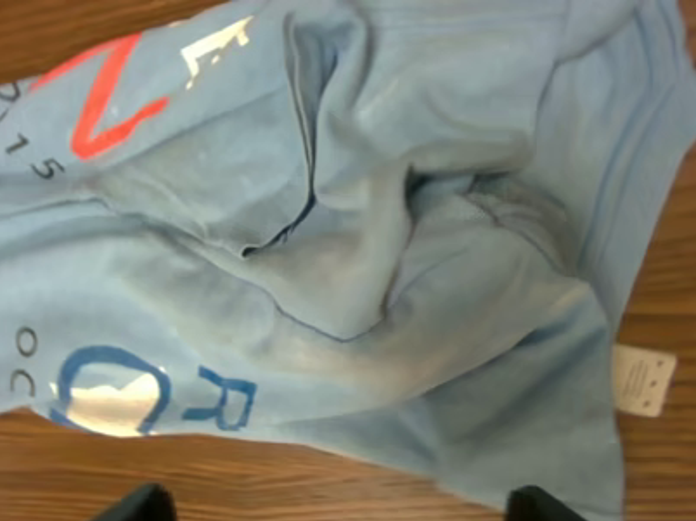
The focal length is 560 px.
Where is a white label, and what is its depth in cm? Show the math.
Pixel: (644, 366)
Opposite edges: (634, 414), (646, 350)
Apparent span = sqrt((646 - 634)^2 + (414 - 350)^2) = 65 px
Actual span ≈ 2.7 cm
Distance from the camera = focal length * actual span / apparent span = 560 * 2.7 / 65 = 23.3 cm
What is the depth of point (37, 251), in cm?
26.1
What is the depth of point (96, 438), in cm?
29.1
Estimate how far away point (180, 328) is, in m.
0.248
